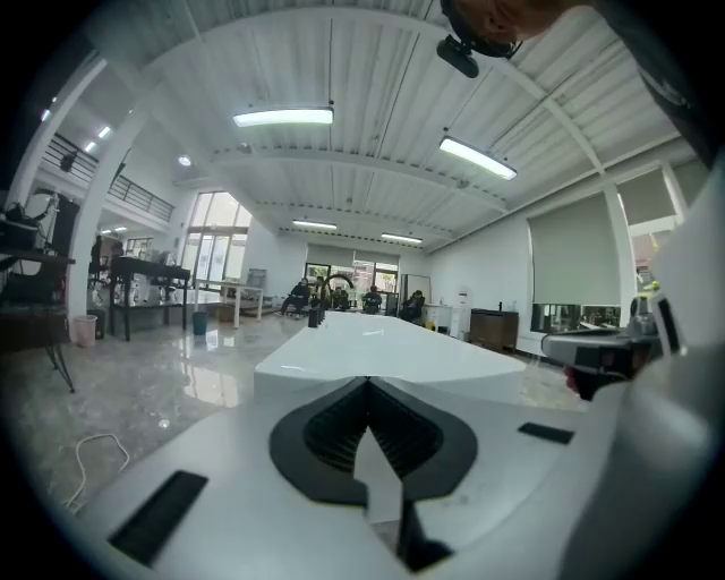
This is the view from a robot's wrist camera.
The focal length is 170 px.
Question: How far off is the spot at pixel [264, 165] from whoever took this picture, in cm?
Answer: roughly 254.9 cm

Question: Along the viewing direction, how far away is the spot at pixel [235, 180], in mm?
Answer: roughly 2820 mm

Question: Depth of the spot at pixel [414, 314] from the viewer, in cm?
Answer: roughly 517.3 cm

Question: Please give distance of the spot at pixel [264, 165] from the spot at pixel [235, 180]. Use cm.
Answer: roughly 96.6 cm

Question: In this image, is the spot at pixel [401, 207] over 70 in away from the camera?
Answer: yep

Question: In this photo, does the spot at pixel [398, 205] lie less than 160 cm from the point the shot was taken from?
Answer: nope

